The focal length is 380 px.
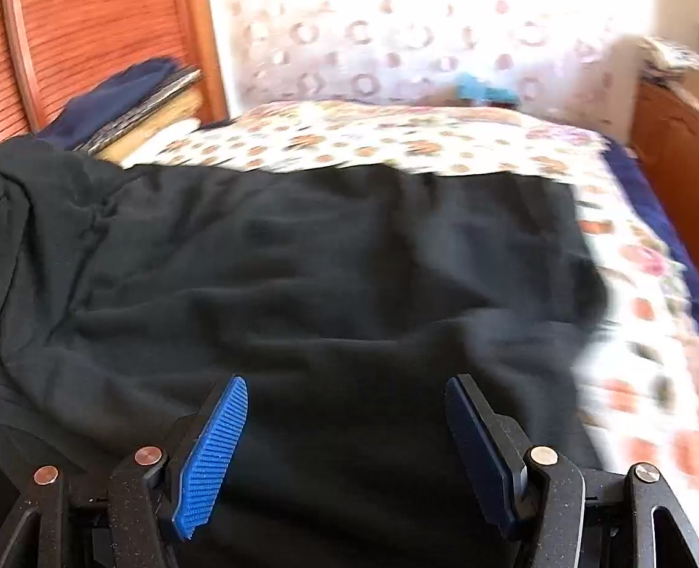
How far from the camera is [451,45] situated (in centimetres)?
168.6

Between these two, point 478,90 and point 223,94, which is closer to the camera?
point 478,90

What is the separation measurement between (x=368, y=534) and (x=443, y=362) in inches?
3.06

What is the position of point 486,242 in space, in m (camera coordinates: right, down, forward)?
(0.091, -0.027, 0.237)

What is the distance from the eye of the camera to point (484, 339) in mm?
161

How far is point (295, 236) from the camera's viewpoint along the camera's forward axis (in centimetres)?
27.2

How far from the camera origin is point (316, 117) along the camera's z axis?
4.375ft

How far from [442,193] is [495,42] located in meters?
1.926

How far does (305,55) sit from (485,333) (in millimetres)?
2250

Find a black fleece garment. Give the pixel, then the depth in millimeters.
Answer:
[323, 284], 232 millimeters

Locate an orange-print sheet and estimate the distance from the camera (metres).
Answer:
[409,142], 0.423 metres

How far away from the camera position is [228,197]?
31.6 cm

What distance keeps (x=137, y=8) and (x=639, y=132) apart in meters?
2.321

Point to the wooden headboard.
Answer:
[91, 1]

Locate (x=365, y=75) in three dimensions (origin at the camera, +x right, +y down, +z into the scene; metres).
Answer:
(0.092, -1.195, 1.930)

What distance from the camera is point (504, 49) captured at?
160.8cm

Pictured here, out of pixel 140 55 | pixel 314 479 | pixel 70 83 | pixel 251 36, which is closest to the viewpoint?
pixel 314 479

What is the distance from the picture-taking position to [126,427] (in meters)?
0.152

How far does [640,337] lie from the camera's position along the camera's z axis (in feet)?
0.624

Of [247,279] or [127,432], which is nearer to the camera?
[127,432]
